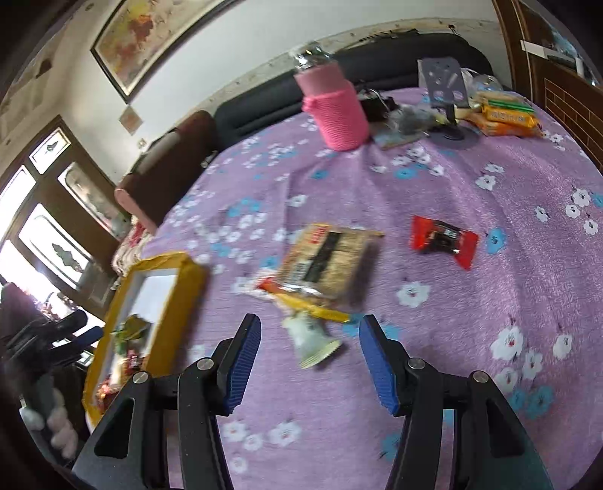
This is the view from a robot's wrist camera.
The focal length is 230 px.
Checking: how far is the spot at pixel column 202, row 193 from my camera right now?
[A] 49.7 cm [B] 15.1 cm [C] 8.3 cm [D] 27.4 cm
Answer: [A]
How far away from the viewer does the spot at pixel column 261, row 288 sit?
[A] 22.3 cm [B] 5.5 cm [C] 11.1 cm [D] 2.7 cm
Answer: [A]
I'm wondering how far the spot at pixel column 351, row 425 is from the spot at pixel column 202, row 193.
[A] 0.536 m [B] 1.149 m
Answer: [A]
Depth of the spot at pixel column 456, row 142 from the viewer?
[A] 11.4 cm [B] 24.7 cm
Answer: [B]
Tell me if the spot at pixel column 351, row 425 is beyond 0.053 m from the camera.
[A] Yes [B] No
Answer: [A]
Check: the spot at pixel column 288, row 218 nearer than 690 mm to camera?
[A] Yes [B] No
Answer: [A]
